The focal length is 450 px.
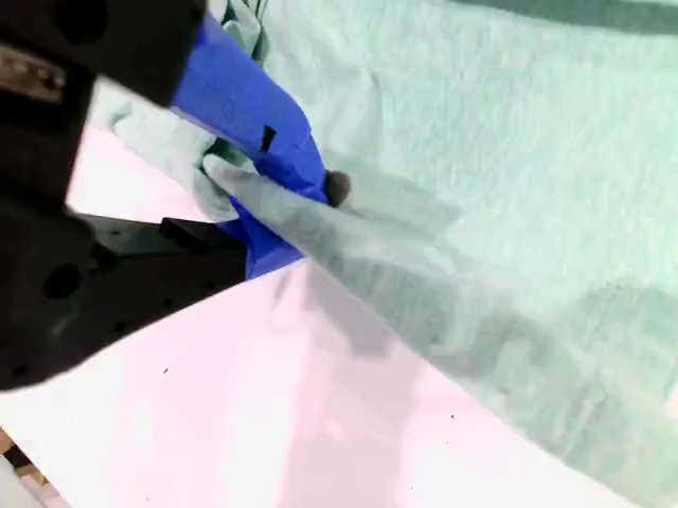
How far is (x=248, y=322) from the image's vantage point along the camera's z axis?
212mm
